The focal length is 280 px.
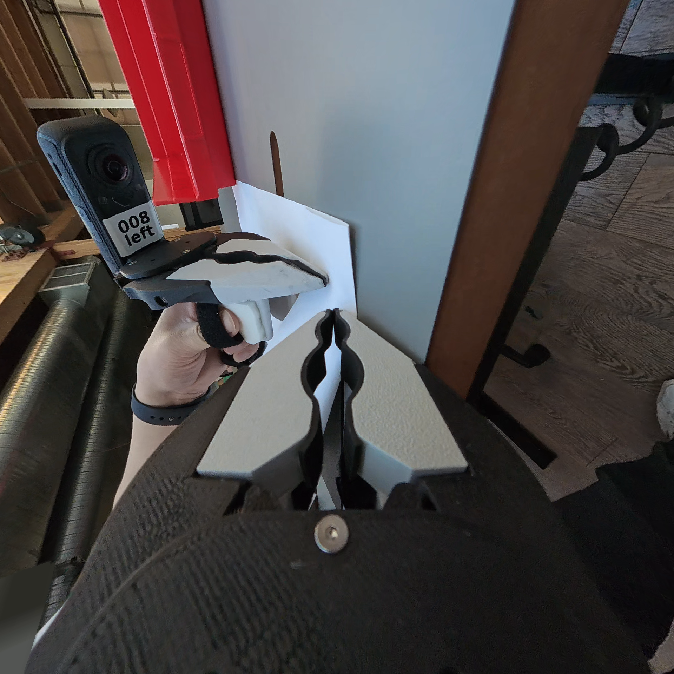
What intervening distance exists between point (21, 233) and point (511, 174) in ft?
17.730

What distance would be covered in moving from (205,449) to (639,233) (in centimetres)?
98.7

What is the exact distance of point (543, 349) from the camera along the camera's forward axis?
911 mm

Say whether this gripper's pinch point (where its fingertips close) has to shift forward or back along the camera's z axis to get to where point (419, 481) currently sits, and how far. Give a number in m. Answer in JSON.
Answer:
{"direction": "back", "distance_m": 0.091}

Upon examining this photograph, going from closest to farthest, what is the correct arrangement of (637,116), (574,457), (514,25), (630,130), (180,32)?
(514,25) → (180,32) → (637,116) → (630,130) → (574,457)

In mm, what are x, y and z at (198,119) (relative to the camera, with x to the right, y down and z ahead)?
(-147, -232, 301)

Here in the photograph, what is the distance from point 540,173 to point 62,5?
8.834m

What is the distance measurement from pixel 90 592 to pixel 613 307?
1043 millimetres

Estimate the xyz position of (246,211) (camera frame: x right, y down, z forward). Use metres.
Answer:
(-0.114, -0.157, 0.354)

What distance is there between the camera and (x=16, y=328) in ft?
9.552

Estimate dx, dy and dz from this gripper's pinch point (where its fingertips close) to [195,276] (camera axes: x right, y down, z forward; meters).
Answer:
(-0.084, -0.024, 0.018)

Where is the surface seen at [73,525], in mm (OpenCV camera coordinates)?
(-2301, 1645, 2466)

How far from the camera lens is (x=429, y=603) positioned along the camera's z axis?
42mm

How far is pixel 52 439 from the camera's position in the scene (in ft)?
7.893

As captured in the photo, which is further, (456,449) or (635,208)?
(635,208)

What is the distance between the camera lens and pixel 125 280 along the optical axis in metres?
0.196

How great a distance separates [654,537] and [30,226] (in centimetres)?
573.9

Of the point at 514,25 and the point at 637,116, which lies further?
the point at 637,116

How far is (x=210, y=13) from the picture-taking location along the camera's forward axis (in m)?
0.245

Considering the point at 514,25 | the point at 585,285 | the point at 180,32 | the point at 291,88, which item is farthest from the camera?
the point at 585,285

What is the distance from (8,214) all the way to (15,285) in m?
1.551

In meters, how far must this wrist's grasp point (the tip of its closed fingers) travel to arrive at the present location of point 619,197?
0.914

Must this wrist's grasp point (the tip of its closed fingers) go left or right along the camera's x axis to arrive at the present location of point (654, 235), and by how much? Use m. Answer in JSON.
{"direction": "right", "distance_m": 0.721}

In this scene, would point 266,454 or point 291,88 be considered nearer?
point 266,454

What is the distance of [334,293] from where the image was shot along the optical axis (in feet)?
0.509

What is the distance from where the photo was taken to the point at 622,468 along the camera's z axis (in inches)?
20.64

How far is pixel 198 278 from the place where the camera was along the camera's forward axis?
0.167 meters
